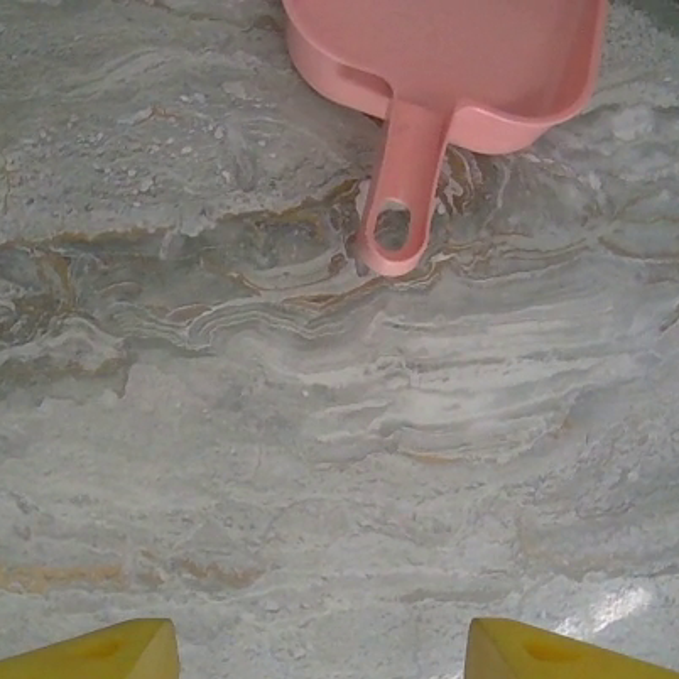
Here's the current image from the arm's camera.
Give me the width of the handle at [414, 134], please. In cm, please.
2.4 cm.
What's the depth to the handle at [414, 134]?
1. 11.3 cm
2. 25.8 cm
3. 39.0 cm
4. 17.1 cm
2. 25.8 cm
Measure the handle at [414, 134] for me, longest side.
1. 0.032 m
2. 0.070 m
2. 0.070 m
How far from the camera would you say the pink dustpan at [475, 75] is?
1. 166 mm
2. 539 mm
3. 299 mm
3. 299 mm
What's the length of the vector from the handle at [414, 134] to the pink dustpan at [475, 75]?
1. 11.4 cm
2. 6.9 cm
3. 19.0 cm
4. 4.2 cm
2. 6.9 cm
